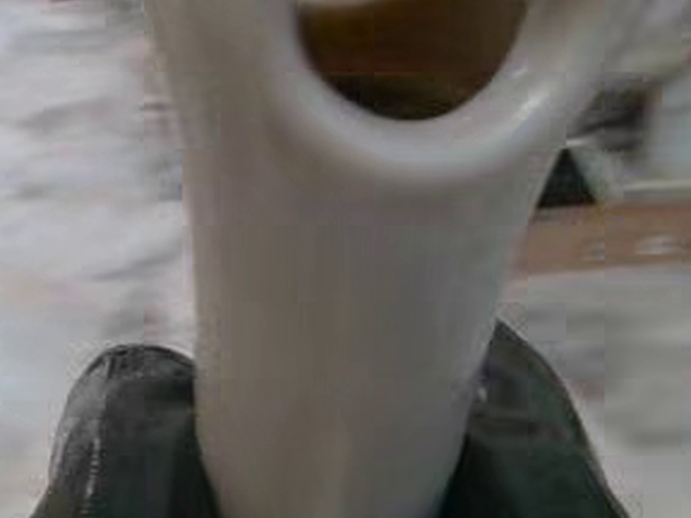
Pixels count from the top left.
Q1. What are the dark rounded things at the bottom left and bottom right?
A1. Probably the gripper's fingers

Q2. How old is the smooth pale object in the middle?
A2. The photo can't show how old it is.

Q3. How far does the camera sit from the spot at (353, 243), in mm? A rough figure will do.
A3. 60mm

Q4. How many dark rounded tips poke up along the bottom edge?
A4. Two

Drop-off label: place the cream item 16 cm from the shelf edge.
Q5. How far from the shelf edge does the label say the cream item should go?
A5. The label says it should go 16 cm from the shelf edge.

